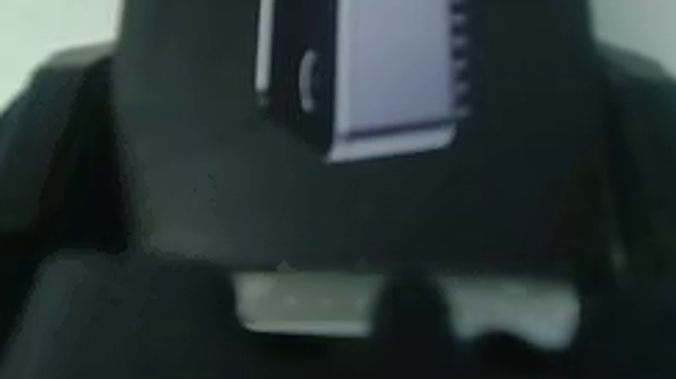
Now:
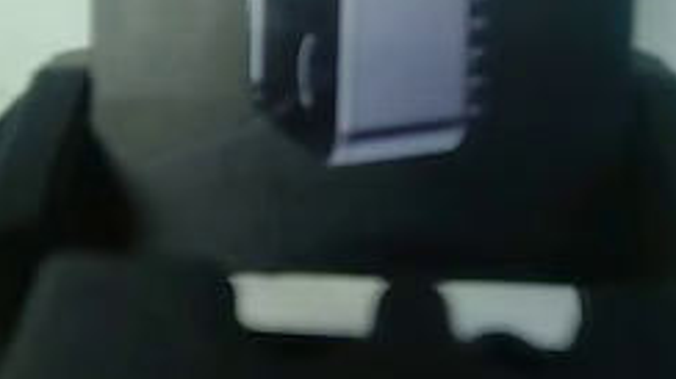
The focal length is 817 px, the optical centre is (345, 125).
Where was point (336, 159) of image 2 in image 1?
[334, 156]
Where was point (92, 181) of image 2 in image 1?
on the gripper
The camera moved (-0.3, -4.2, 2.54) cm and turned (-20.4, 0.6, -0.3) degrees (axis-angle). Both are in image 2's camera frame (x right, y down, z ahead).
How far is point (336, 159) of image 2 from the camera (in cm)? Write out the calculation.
In image 1: (334, 156)
Lens distortion: small
Without the rotation = (334, 156) rotated by (20.4, -0.6, 0.3) degrees = (325, -144)
Parallax in y = -144 − 159 = -303 px
Pixels from centre = -144 − 125 = -269 px
Depth = (focal length × move down − pixels from centre × move ahead) ÷ parallax = (817 × (-4.2) − (-269) × 2.54) ÷ (-303) = (-3431.4 − (-683.26)) ÷ (-303) = -2748.14 ÷ (-303) = 9.1 cm
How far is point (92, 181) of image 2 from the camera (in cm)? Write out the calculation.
In image 1: it moves with the camera, so can't triangulate
Depth by eye ≈ 9.3 cm
